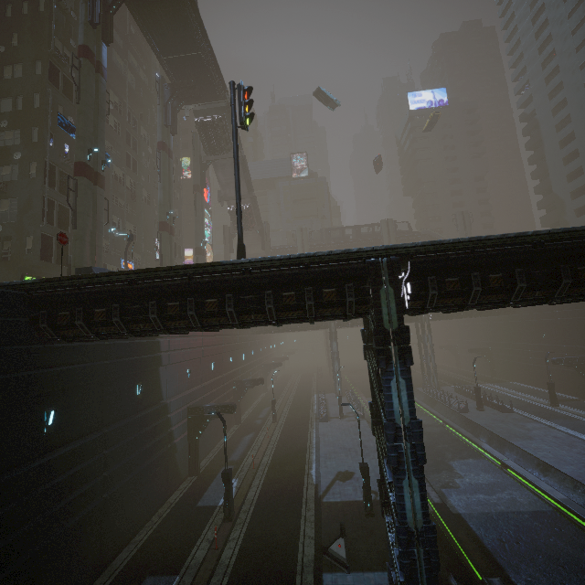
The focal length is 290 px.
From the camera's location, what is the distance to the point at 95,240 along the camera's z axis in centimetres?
2017

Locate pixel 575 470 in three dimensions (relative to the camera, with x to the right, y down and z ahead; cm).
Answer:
(1762, 1107, 1822)

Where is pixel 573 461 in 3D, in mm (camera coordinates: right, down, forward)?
(18603, 11162, 19359)

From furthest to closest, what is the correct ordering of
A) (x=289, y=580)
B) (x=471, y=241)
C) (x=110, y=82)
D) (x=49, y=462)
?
1. (x=110, y=82)
2. (x=289, y=580)
3. (x=49, y=462)
4. (x=471, y=241)

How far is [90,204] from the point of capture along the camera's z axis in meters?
19.9

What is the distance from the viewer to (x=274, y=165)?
7756 cm

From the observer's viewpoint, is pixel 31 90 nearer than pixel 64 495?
No

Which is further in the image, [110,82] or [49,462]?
[110,82]

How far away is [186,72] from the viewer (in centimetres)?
3130

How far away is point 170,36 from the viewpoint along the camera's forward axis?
27.5 meters

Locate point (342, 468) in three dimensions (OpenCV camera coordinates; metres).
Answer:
(3.55, 12.54, 20.84)

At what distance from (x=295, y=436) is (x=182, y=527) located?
14.0 meters

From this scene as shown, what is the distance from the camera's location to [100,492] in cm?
1301

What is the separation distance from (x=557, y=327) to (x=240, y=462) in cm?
3957

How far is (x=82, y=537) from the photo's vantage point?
1216 centimetres

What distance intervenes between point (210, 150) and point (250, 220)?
13811 millimetres

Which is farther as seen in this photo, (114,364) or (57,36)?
(57,36)

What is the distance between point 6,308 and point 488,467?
96.6ft

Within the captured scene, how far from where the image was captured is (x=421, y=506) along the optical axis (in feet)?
29.3

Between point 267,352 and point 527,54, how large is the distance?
74.6 m

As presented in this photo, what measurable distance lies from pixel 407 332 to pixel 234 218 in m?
44.1

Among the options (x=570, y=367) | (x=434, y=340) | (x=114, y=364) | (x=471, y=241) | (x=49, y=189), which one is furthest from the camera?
(x=434, y=340)

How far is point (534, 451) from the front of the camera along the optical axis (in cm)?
2122
